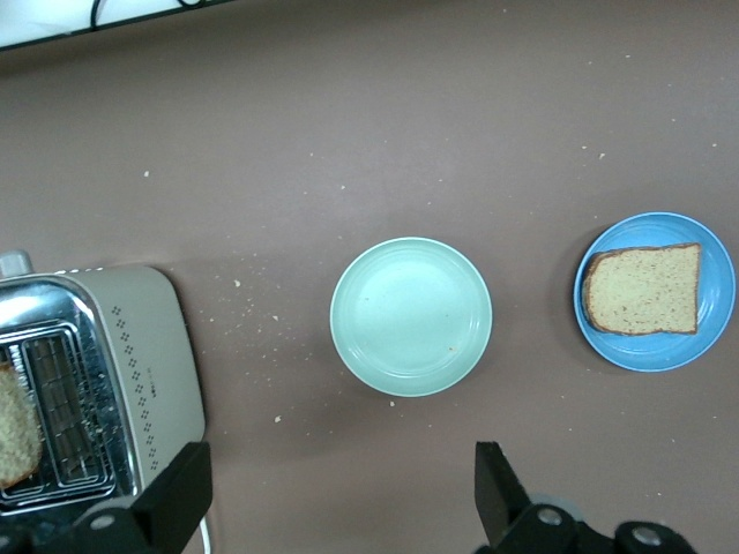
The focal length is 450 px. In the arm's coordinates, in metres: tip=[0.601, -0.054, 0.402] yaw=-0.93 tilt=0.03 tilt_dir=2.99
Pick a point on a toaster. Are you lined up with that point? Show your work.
Toaster: at (96, 345)
Where the gripper would land: (373, 294)
Gap right in the image ≈ -0.244 m
Gap up in the image ≈ -0.015 m
Image right, in the arm's axes = (cos(yaw), sin(yaw)) = (cos(-0.93), sin(-0.93)) = (0.598, -0.802)
Image up, in the arm's axes = (-sin(yaw), cos(yaw)) = (0.802, 0.598)
Move = gap right · image right + gap up · image up = -0.244 · (0.598, -0.802) + (-0.015) · (0.802, 0.598) = (-0.158, 0.187) m
Target = tip + move = (0.601, -0.054) + (-0.158, 0.187) = (0.443, 0.133) m
Distance to move = √((-0.158)² + 0.187²) = 0.245 m
Lined up (within 0.02 m)? 0.245 ≥ 0.02, so no
